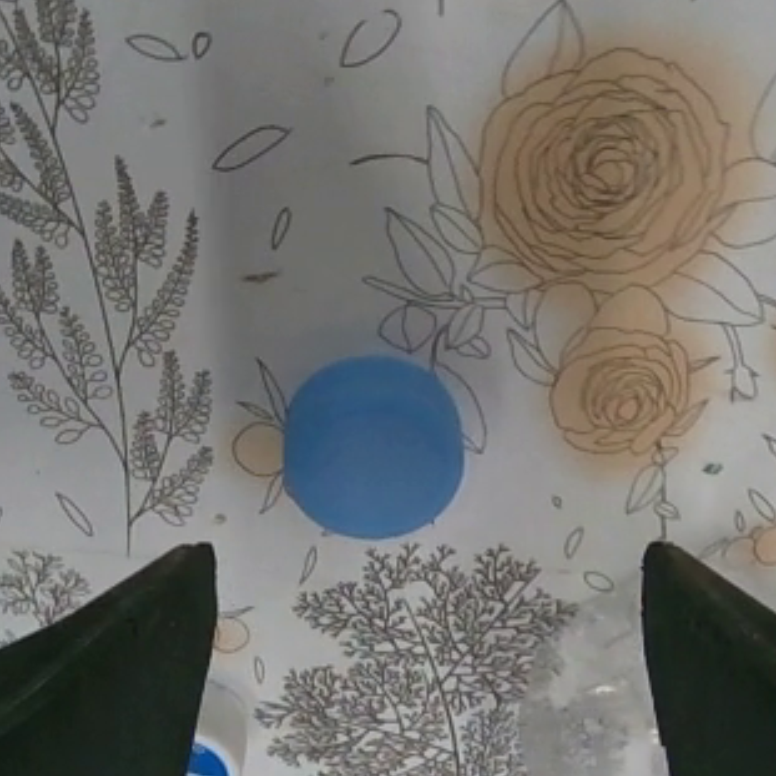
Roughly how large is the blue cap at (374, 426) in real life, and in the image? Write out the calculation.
Actual size ≈ 3.2 cm
Endpoints: (374, 358), (374, 537)
Size in pixels = 537 − 358 = 179 px
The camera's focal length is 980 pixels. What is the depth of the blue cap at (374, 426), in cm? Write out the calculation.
Distance = focal length × actual size ÷ size in pixels = 980 × 3.2 ÷ 179 = 17.5 cm
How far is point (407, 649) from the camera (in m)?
0.21
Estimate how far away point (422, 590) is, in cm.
20.2
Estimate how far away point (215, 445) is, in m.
0.18
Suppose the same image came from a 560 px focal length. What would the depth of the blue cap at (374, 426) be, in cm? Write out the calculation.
Distance = focal length × actual size ÷ size in pixels = 560 × 3.2 ÷ 179 = 10.0 cm
